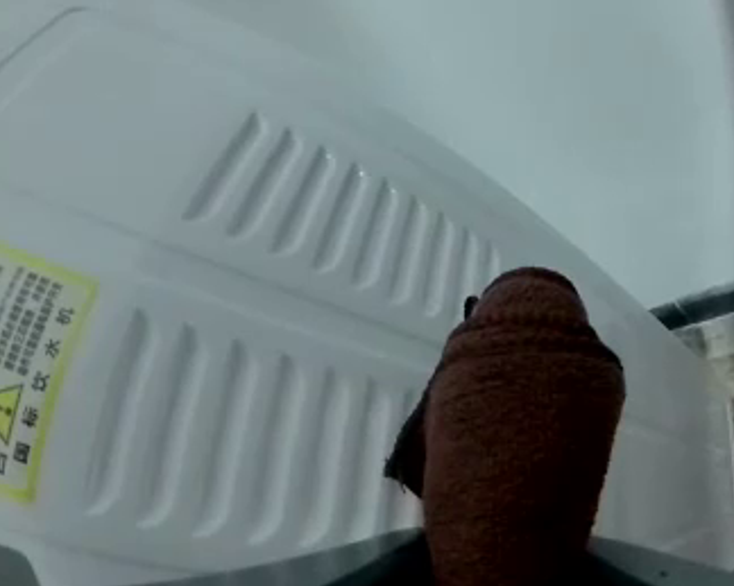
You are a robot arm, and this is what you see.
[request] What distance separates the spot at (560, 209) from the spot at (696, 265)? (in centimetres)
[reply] 22.5
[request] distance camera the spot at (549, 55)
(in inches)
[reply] 9.1
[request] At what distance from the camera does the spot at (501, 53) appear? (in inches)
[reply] 9.7
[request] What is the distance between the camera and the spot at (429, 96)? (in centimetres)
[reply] 30.2
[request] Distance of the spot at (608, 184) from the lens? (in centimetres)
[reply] 30.2
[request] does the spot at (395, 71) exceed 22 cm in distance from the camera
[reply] Yes
